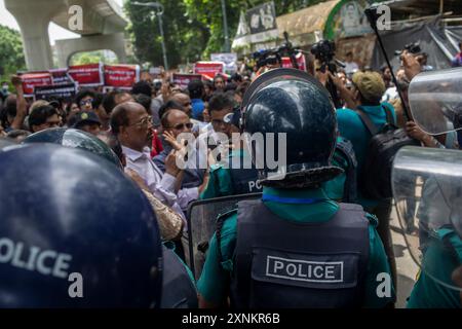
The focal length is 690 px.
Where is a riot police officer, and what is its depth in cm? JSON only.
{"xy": [295, 215], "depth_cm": 179.6}
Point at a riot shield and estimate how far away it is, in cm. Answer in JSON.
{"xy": [206, 225], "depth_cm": 230.9}
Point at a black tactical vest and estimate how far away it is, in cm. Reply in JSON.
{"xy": [299, 259], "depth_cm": 174.6}
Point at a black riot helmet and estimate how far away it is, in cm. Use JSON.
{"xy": [291, 123], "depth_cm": 183.9}
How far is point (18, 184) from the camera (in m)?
1.345
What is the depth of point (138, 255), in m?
1.392
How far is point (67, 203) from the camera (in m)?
1.337
